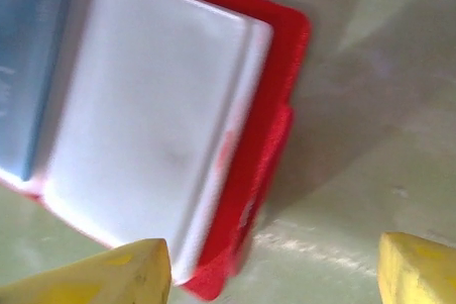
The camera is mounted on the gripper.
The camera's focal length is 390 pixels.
Could you tell me how far to the left or right the blue credit card near column 11, row 20 is from the fingers in inches? No need to be exact. left 4
Please estimate how far the blue credit card near column 11, row 20 lies ahead of the gripper tips along its pointing axis. Answer in inches. No need to be exact. Just the number. 3
